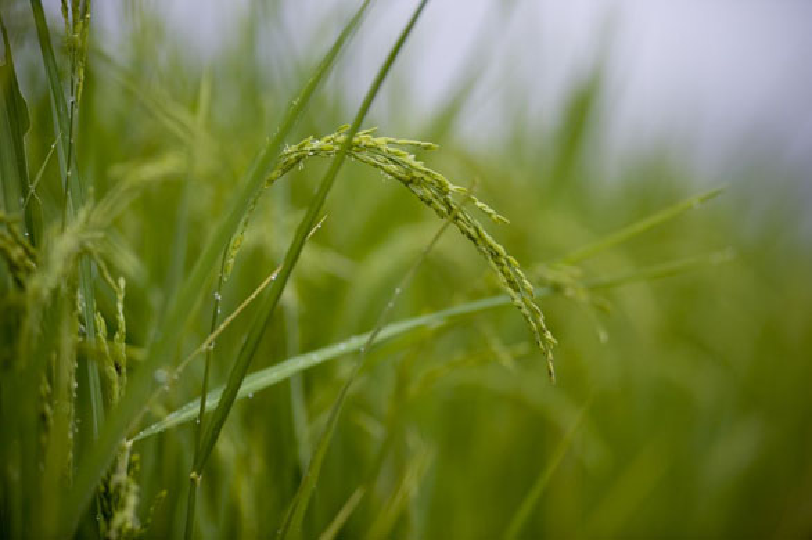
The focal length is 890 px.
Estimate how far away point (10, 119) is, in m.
0.41
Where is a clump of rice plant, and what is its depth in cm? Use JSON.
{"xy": [434, 200], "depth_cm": 37.5}
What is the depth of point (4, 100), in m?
0.41
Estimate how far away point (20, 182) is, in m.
0.41
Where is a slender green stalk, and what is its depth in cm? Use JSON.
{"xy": [410, 328], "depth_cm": 49.3}
